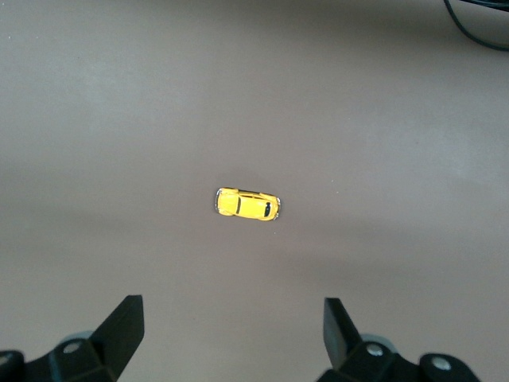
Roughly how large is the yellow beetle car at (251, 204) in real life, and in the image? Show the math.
Real span ≈ 11.2 cm
Endpoints: (216, 200), (280, 209)
Apparent span = √((280 − 216)² + (209 − 200)²) = 65 px
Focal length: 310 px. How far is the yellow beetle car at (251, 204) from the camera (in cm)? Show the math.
Depth = focal length × real span / apparent span = 310 × 11.2 / 65 = 53.4 cm
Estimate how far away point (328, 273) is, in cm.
57.2
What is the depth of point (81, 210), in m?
0.540
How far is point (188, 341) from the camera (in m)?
0.581
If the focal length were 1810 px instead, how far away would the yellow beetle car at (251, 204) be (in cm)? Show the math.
Depth = focal length × real span / apparent span = 1810 × 11.2 / 65 = 311.9 cm
